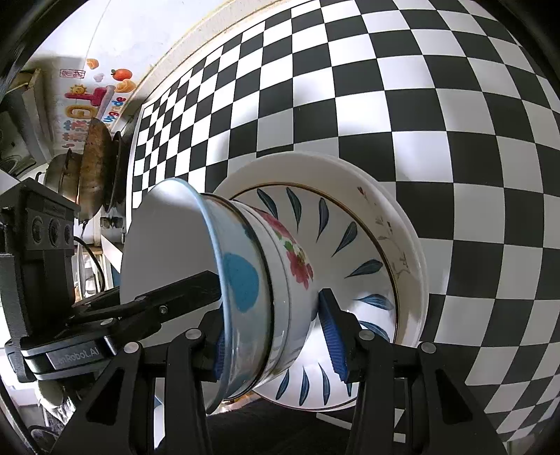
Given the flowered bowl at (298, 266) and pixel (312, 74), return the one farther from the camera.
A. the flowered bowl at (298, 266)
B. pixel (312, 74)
B
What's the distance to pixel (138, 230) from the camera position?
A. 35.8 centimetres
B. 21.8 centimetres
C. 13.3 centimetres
C
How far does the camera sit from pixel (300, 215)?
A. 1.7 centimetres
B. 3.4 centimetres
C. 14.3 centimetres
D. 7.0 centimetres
C
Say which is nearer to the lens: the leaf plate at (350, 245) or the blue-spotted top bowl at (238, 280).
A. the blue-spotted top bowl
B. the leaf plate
A
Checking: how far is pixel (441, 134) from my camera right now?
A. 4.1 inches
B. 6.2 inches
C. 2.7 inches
A
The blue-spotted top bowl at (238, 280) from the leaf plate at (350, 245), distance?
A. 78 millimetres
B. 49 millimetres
A
